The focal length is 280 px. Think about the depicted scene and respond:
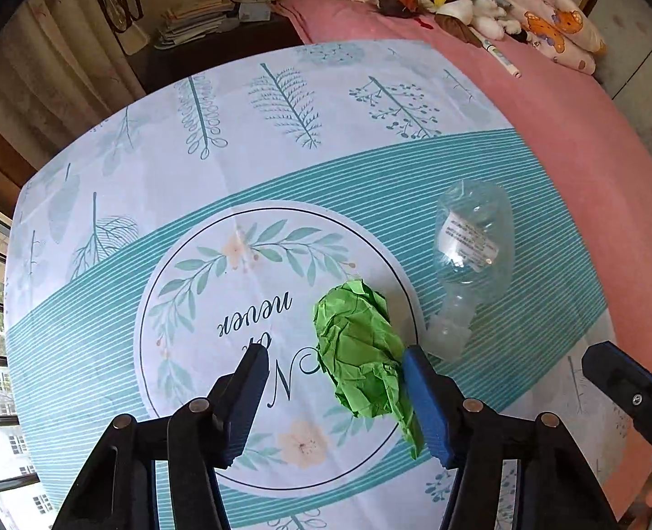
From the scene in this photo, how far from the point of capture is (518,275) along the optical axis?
7.88 inches

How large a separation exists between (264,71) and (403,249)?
0.864ft

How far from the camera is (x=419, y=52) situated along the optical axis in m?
0.304

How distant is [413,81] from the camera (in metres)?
0.273

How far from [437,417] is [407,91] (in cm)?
31.8

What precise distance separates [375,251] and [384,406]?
0.109 m

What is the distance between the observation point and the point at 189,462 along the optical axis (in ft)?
0.161

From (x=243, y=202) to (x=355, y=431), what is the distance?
0.611 feet

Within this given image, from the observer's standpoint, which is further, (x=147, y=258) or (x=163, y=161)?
(x=163, y=161)

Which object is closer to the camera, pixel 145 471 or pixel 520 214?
pixel 145 471

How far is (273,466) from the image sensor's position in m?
0.150

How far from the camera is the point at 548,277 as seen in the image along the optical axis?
7.91 inches

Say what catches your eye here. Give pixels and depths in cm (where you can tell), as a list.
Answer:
- crushed clear plastic bottle [466,261]
- pink bed [595,162]
- crumpled green paper ball [362,357]: 13.4 cm
- teal-and-white tablecloth [140,162]: 22.3 cm

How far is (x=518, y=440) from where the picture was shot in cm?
5.5

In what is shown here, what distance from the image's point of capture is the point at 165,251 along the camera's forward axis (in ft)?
0.640

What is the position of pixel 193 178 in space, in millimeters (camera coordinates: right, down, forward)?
(-116, -77, 217)

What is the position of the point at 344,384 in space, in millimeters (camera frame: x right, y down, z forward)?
(9, 61, 134)

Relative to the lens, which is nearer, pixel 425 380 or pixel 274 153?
pixel 425 380
